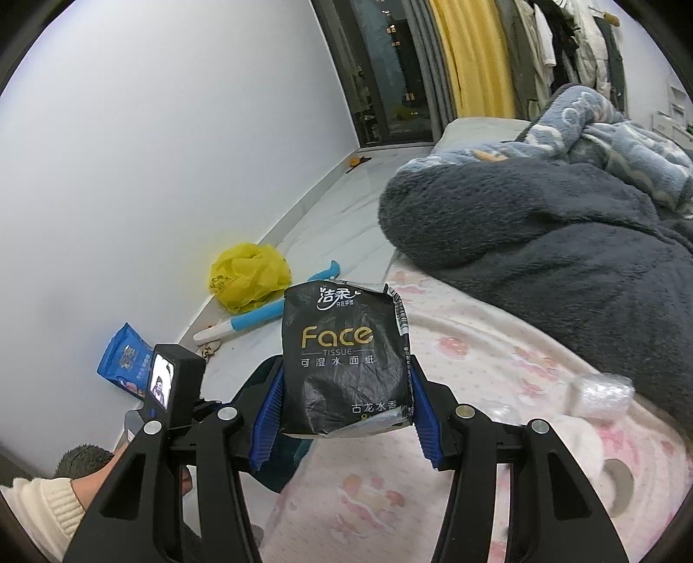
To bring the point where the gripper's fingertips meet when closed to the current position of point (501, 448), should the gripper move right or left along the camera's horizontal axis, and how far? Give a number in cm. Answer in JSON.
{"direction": "right", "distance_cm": 4.6}

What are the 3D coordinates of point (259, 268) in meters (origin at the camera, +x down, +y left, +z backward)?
(-0.093, 0.340, -1.007)

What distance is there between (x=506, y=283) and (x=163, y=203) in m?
1.065

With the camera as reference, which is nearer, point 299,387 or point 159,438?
point 159,438

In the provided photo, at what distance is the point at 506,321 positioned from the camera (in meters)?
0.211

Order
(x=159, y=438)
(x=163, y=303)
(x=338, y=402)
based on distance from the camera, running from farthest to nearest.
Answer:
1. (x=163, y=303)
2. (x=338, y=402)
3. (x=159, y=438)

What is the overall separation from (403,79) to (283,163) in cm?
137.7

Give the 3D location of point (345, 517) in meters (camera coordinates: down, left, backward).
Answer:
(0.164, 0.000, -0.142)

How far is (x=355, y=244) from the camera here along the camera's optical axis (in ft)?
3.888

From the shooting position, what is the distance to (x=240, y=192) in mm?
1118

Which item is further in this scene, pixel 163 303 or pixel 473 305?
pixel 163 303

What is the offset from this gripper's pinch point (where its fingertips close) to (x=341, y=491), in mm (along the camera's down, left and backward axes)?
(114, 5, -30)

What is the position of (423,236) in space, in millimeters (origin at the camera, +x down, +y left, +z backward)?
(-57, -79, -259)

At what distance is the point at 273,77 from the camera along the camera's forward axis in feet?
3.671

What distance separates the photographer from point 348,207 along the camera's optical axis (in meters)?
1.473

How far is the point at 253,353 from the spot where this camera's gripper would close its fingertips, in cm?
84.6

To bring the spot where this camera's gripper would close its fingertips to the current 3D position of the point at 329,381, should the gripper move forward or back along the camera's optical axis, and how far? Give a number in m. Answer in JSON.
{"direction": "back", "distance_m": 0.029}

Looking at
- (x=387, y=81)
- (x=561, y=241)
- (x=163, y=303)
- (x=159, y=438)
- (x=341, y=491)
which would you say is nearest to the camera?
(x=159, y=438)

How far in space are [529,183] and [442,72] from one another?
1.700m

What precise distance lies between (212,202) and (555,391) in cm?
121.2

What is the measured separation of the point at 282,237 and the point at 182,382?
1293 mm

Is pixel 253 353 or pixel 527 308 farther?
pixel 253 353

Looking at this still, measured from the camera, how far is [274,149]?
126.4 centimetres

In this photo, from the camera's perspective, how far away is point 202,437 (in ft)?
0.198

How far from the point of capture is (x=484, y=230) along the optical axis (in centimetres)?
21.4

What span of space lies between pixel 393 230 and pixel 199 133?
1055 mm

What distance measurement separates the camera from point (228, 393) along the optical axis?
2.607 feet
